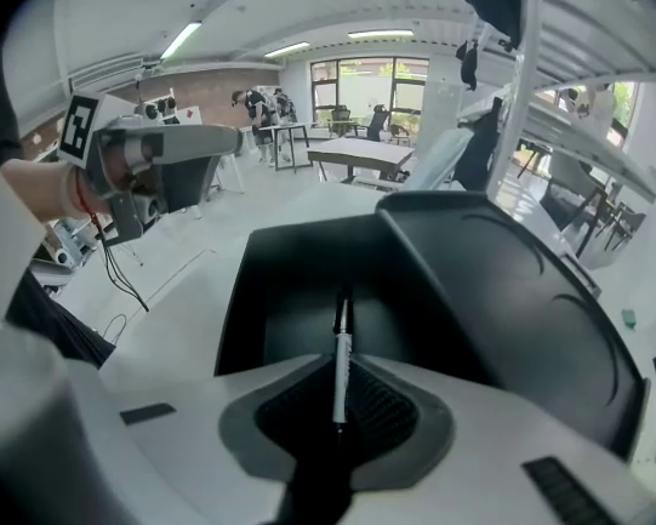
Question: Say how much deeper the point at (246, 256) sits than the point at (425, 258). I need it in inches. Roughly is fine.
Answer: 1

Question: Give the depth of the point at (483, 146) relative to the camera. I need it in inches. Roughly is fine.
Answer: 11

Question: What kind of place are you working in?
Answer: It is a bright indoor workspace with a pale floor, tables, chairs and large windows.

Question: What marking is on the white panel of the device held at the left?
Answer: It has a square black-and-white marker with a blocky pattern.

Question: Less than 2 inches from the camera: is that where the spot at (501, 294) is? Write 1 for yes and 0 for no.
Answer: 0

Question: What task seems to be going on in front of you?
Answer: A pen-like object is being held over an open black container, apparently to be put in or taken out.

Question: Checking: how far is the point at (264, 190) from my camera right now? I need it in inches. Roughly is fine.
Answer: 92

